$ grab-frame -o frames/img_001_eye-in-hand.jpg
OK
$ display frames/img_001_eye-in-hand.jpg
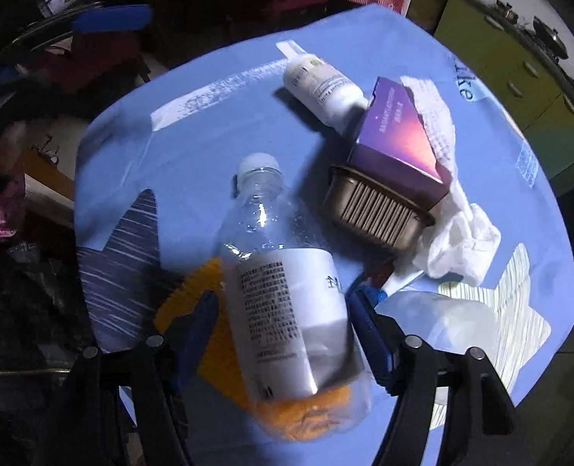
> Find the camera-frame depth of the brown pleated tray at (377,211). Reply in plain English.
About 4.1 inches from the camera.
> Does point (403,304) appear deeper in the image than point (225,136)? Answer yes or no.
No
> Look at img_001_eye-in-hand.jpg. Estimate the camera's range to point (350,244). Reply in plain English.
Close to 6.3 inches.
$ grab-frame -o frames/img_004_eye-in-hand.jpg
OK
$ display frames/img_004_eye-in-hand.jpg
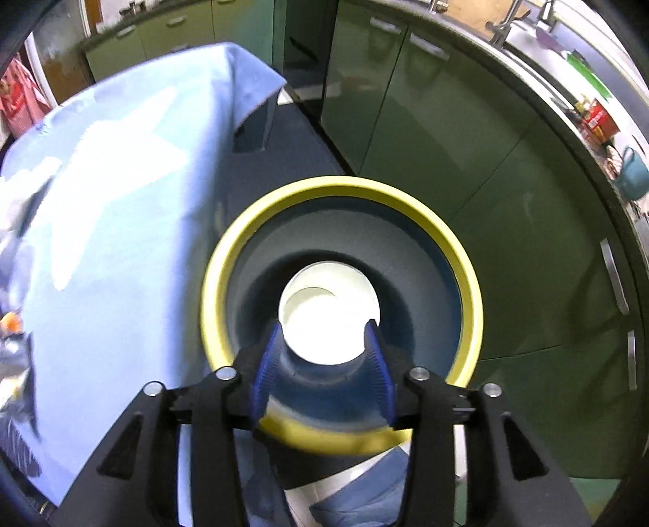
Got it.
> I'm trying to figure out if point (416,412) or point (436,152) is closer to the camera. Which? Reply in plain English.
point (416,412)
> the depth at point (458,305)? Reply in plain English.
It's about 8.1 inches away.
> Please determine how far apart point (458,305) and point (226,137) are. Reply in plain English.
It comes to 10.9 inches.
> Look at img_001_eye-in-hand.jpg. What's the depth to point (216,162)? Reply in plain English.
Its depth is about 7.1 inches.
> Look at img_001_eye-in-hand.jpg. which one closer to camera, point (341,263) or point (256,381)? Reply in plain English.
Point (256,381), it seems.
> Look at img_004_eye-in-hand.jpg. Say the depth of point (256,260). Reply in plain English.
Looks like 8.9 inches.
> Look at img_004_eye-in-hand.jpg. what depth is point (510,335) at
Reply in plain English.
Close to 19.0 inches.
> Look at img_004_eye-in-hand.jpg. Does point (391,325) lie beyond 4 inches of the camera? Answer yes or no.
Yes
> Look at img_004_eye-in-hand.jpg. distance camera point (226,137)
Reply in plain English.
Its depth is about 8.3 inches.
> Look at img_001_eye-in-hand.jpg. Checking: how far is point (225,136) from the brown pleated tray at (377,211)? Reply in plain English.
Close to 5.7 inches.
